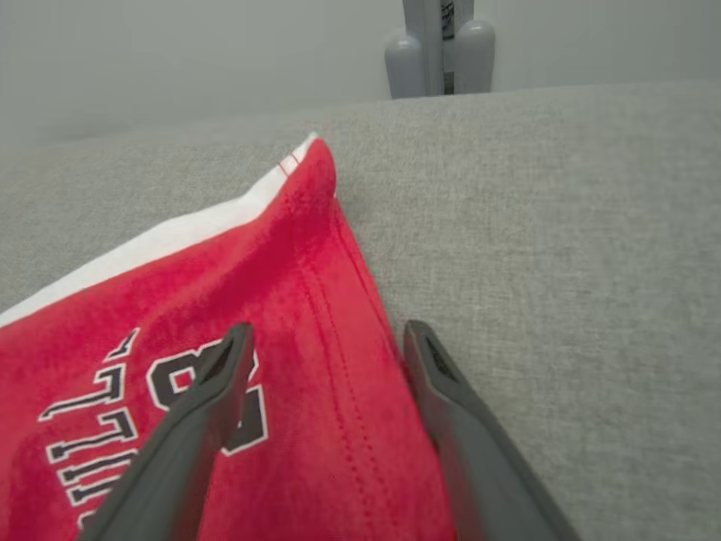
Query: Depth estimate for pixel (101, 152), please.
Result: 9.0 in from the camera.
Query: Can you tell how far pixel (566, 476) is from the camera?
Result: Close to 3.8 in.
Query: what depth is pixel (104, 89) at
Result: About 17.7 in from the camera.
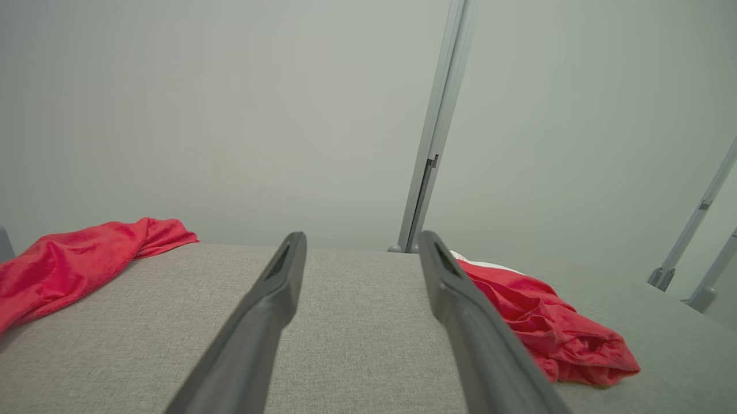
Query: Depth estimate for pixel (273, 325), please.
Result: 2.9 in from the camera.
Query: Can you tell how far pixel (364, 146) is from the camera?
Result: Close to 26.0 in.
Query: what depth is pixel (667, 314) at
Result: About 16.3 in from the camera.
